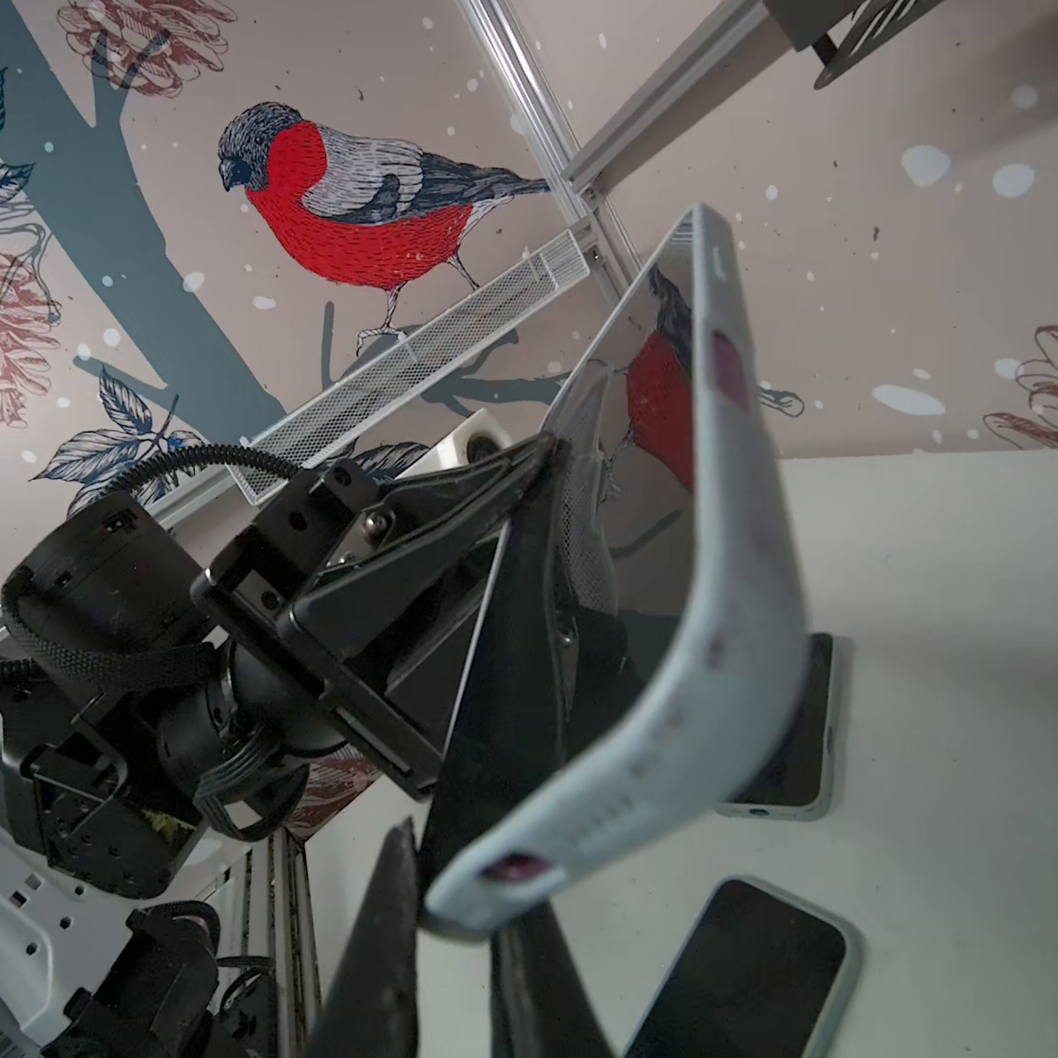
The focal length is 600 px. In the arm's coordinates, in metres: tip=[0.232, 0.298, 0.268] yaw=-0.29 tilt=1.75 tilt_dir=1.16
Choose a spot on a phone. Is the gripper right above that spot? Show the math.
Phone: pixel (756, 989)
Where the gripper would land: below the image
Error right in the image ≈ 0.019 m
Error up in the image ≈ 0.150 m
Image right, in the arm's axes = (cos(yaw), sin(yaw)) = (cos(-0.29), sin(-0.29)) = (0.958, -0.286)
Image up, in the arm's axes = (-sin(yaw), cos(yaw)) = (0.286, 0.958)
Move = error right * image right + error up * image up = 0.019 * (0.958, -0.286) + 0.150 * (0.286, 0.958) = (0.061, 0.138) m
New position = tip + move = (0.232, 0.298) + (0.061, 0.138) = (0.293, 0.436) m
Length of the move = sqrt(0.061^2 + 0.138^2) = 0.151 m
Lined up (within 0.02 m)? 0.151 >= 0.02, so no
